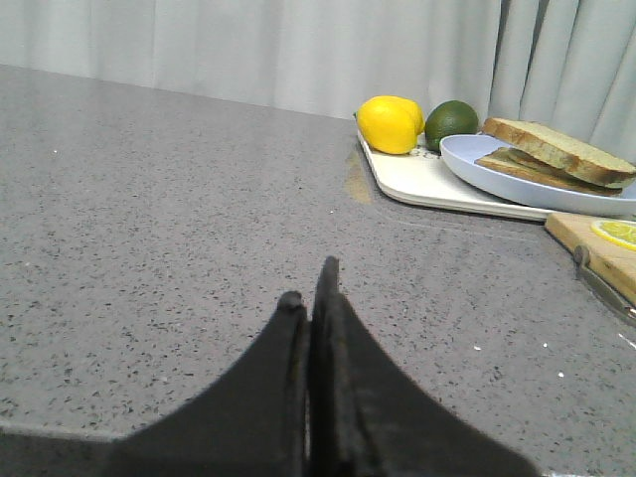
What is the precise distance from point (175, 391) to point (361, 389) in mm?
157

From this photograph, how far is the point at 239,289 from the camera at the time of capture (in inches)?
11.24

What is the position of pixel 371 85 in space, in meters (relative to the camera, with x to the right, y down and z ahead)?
(0.082, -0.204, 0.765)

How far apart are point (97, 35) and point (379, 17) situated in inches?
16.25

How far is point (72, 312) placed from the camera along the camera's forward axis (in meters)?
0.24

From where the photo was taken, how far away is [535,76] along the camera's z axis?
0.76 m

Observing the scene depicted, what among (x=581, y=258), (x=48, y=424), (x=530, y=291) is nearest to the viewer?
(x=48, y=424)

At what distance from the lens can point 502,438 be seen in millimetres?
212

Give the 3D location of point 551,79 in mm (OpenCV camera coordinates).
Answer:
(361, -214, 765)

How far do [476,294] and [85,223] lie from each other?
0.870 ft

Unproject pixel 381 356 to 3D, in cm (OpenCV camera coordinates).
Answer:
(1.1, 2.5, 8.8)

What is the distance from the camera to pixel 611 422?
0.23m

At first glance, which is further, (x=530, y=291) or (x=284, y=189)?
(x=284, y=189)

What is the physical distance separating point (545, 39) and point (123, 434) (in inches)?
30.66

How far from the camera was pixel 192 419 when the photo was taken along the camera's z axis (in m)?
0.07

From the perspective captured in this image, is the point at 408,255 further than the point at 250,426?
Yes

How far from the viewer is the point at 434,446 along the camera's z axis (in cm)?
6.0

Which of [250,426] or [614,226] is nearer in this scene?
[250,426]

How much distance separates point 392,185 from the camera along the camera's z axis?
19.56 inches

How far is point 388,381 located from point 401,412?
10mm

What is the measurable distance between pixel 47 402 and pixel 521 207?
1.325 ft

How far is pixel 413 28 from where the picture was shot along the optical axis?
731 mm

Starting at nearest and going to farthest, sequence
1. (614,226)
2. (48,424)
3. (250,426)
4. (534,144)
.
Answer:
(250,426), (48,424), (614,226), (534,144)
